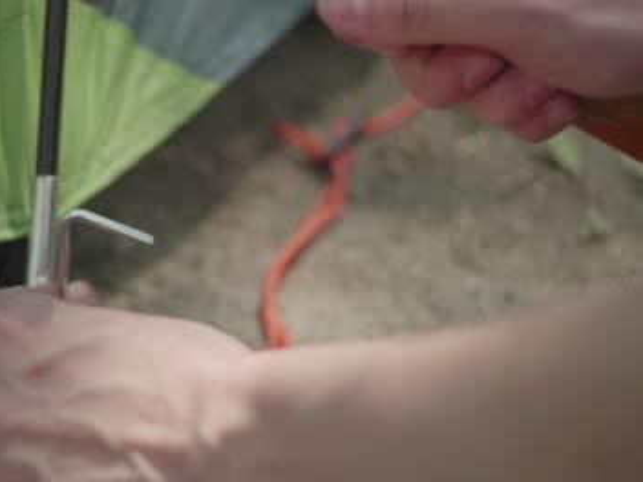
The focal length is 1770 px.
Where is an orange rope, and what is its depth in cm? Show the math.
Location: (322, 203)
Endpoints: (267, 345), (406, 97)
Apparent size = sqrt((406 - 267)^2 + (345 - 97)^2) = 284 px
Real size ≈ 15.0 cm
Distance = focal length * real size / apparent size = 1770 * 15.0 / 284 = 93.5 cm
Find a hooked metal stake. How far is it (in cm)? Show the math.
Location: (92, 223)
Endpoints: (55, 265), (121, 223)
Apparent size = sqrt((121 - 55)^2 + (265 - 223)^2) = 78 px
Real size ≈ 3.0 cm
Distance = focal length * real size / apparent size = 1770 * 3.0 / 78 = 68.1 cm
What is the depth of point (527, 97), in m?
0.742
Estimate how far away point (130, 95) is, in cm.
84.2
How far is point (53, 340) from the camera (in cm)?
63.1
